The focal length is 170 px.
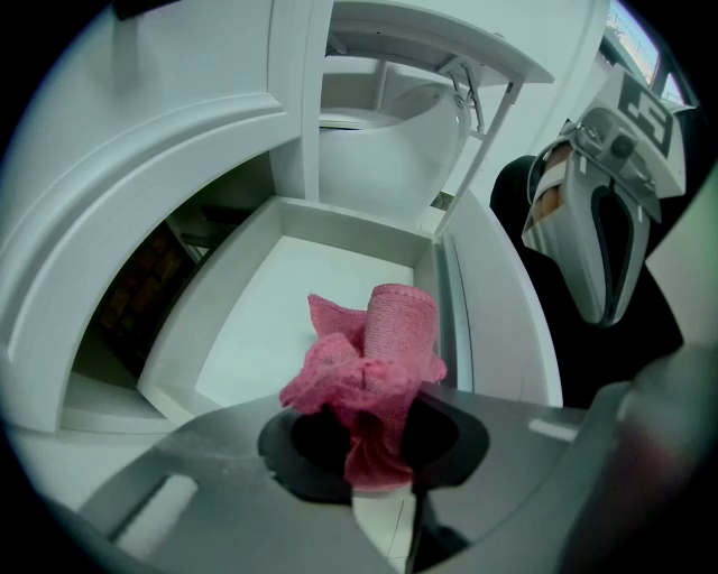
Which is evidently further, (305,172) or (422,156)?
(422,156)

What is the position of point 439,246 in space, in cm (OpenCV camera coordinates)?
(9.2, -5.5, 19.0)

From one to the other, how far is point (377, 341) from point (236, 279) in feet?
0.585

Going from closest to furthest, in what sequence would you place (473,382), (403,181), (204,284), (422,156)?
(473,382) → (204,284) → (422,156) → (403,181)

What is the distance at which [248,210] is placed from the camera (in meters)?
0.246

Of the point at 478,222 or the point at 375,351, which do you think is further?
the point at 478,222

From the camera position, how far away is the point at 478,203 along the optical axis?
0.133m

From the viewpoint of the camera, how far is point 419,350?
76 millimetres

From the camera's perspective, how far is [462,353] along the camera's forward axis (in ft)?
0.367

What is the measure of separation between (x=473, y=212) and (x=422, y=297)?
0.411ft

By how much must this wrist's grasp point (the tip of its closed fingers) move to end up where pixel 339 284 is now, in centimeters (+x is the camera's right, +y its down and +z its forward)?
(-3.7, -6.3, 10.1)

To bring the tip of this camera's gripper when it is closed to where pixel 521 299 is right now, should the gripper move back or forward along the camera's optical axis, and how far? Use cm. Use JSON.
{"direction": "back", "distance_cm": 3.3}

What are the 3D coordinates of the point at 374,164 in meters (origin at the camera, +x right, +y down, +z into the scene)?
(0.034, -0.375, 0.429)

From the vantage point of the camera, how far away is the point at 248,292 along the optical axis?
7.25 inches

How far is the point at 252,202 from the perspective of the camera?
9.14 inches

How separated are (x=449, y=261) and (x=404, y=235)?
2.76 inches

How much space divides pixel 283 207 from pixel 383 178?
400mm

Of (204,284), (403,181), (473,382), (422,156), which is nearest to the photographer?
(473,382)

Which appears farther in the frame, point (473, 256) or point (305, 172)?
point (305, 172)

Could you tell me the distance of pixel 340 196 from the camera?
0.521 m

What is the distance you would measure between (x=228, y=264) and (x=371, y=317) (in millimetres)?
162

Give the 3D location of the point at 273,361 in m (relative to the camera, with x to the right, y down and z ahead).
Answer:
(-0.088, 0.069, 0.150)

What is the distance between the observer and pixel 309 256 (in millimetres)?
228

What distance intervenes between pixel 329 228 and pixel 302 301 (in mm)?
104

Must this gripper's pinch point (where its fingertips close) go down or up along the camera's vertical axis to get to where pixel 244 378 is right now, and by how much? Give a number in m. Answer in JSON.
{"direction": "down", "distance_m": 0.031}

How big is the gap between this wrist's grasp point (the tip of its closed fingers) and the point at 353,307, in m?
0.095

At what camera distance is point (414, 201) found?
574mm
